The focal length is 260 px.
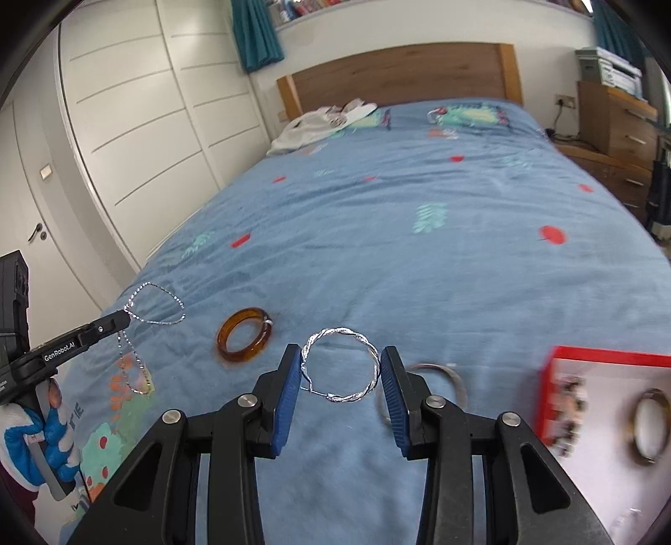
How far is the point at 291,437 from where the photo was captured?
0.619 ft

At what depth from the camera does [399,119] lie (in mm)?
1006

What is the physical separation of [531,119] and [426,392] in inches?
55.20

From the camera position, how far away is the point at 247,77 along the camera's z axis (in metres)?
1.395

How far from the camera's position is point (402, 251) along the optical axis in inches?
12.99

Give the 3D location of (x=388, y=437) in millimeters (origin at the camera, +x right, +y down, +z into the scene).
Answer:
(36, 114, 170)

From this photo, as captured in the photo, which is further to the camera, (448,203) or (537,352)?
(448,203)

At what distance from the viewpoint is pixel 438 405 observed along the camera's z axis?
0.074 m

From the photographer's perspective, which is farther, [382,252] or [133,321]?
[133,321]

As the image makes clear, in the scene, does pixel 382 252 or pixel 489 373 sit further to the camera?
pixel 382 252

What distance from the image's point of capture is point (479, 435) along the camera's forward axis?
0.062 meters

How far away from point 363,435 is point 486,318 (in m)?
0.157

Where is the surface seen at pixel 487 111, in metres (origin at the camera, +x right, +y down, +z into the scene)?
(0.655, -0.785, 0.827)

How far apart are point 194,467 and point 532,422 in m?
0.215

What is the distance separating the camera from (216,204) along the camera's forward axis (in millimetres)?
811

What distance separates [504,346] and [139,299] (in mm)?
685

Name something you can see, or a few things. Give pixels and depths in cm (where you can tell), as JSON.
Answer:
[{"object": "dark bangle", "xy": [647, 425]}, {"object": "wooden headboard", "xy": [402, 71], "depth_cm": 110.5}, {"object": "twisted hoop", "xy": [341, 364]}, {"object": "necklace", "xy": [154, 303]}]

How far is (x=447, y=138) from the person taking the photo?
2.450ft
